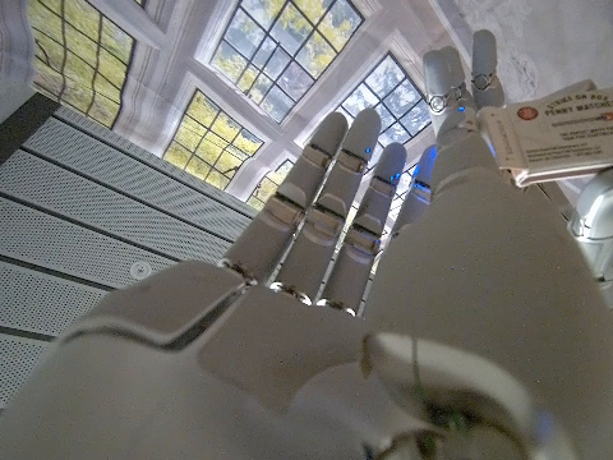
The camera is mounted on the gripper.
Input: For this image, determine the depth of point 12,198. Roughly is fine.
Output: 4 ft
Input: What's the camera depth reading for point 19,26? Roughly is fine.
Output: 2 ft
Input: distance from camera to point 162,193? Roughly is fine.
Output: 5 ft
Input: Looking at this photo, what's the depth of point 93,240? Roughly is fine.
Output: 4 ft
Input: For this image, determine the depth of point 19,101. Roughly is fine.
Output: 4 ft
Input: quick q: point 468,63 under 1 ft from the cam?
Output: no
